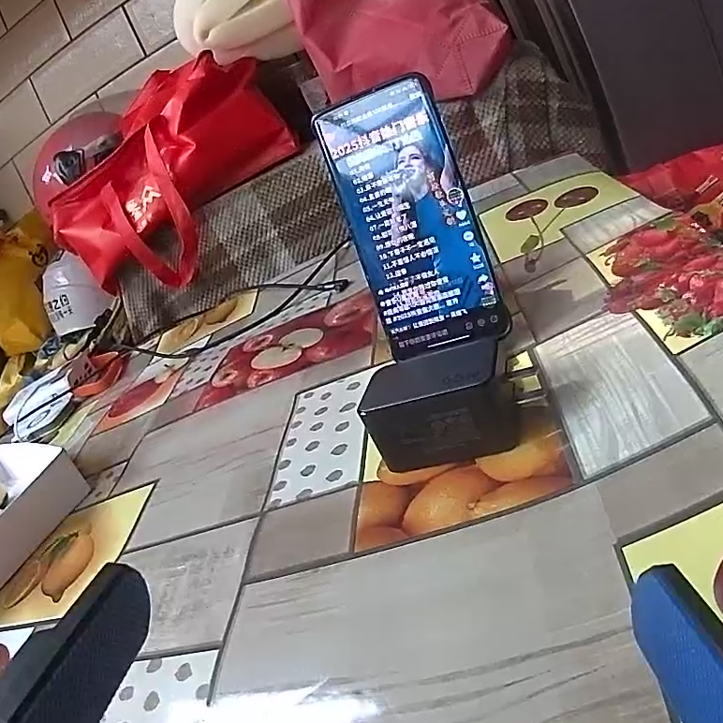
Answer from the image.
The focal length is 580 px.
> To grasp the black charger block seen at (446,410), what opening width is needed (cm)? Answer in a sentence.
The black charger block seen at (446,410) has a width of 7.0 centimetres.
> Say the depth of the white box seen at (23,505). Answer in cm. Answer in a sentence.
The z-distance from the camera to the white box seen at (23,505) is 36.0 centimetres.
> Tell which is farther away: the black charger block seen at (446,410) or the lit phone seen at (417,215). Answer in a sentence.
Depth comparison of the black charger block seen at (446,410) and the lit phone seen at (417,215): the farther is the lit phone.
